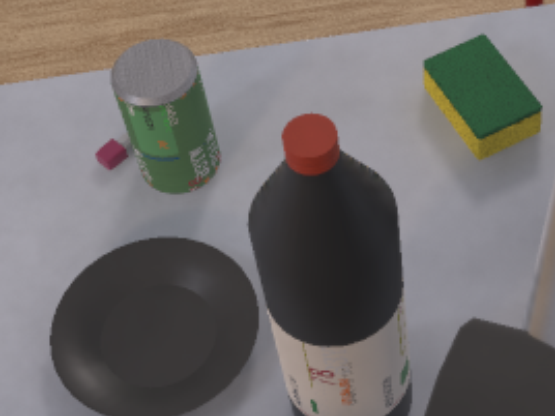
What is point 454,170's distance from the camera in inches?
42.37

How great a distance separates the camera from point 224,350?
997mm

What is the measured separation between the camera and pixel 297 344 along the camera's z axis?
83.5cm

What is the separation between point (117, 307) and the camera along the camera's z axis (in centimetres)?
103.7

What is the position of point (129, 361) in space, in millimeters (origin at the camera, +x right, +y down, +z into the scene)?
(-109, 113, 1009)

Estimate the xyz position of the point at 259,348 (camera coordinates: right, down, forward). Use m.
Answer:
(-0.013, 0.105, 1.006)

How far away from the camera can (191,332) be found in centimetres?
101.6

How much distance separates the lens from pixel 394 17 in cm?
226.3

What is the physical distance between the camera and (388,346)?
2.791ft

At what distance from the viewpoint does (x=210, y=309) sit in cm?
102.6
